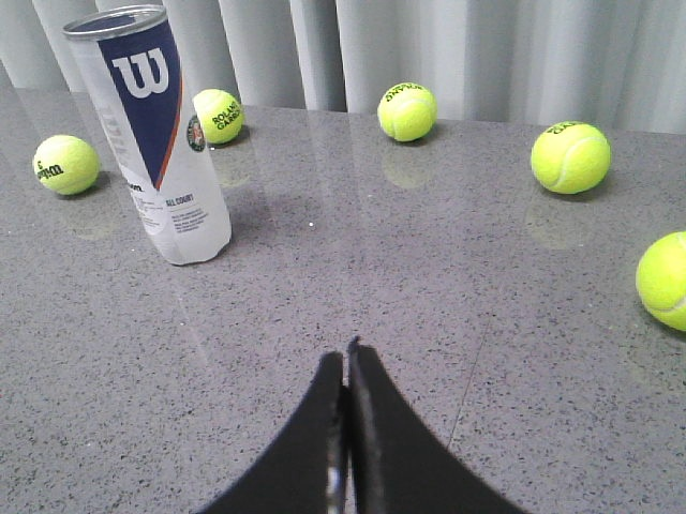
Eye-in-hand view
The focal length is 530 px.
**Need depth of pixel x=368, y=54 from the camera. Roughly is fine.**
68 cm

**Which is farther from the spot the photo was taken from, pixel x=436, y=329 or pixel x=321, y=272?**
Pixel x=321, y=272

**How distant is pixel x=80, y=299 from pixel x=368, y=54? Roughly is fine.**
45 cm

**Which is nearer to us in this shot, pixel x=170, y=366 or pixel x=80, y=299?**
Pixel x=170, y=366

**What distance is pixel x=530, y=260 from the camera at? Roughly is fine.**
44 cm

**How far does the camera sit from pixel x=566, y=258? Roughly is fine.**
43 cm

